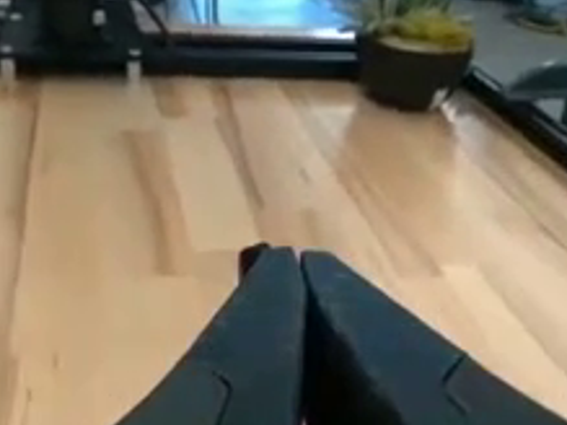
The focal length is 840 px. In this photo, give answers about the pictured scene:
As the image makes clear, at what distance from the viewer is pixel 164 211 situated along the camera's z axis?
1.673 feet

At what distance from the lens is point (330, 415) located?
0.09 metres

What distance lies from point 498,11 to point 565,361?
4.97m

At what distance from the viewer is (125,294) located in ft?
1.39

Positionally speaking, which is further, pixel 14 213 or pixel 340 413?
pixel 14 213

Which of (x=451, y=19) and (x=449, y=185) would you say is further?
(x=451, y=19)

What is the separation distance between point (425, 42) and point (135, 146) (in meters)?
0.26

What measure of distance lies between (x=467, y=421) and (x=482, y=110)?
70.6 cm

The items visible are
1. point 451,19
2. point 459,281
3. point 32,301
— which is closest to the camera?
point 32,301

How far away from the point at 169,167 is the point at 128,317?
7.11 inches

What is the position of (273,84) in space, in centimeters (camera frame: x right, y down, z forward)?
(-1.0, -11.5, 74.6)

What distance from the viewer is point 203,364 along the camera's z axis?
7.4 centimetres

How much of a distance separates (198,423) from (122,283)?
38.0 cm

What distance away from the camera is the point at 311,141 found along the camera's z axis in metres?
0.64

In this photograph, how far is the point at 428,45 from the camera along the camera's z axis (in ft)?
2.26

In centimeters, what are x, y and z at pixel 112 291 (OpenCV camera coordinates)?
(-8.7, 4.0, 42.6)

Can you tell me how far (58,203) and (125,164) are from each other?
7.3 cm

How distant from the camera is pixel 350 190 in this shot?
1.861ft

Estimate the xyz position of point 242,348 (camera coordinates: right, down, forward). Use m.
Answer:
(-0.004, 0.012, 0.077)

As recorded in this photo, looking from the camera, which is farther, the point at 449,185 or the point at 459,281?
the point at 449,185

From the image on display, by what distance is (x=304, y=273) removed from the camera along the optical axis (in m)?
0.10

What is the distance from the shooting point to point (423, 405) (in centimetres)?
6.8

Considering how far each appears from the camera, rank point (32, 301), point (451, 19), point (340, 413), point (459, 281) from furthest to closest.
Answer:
point (451, 19) → point (459, 281) → point (32, 301) → point (340, 413)
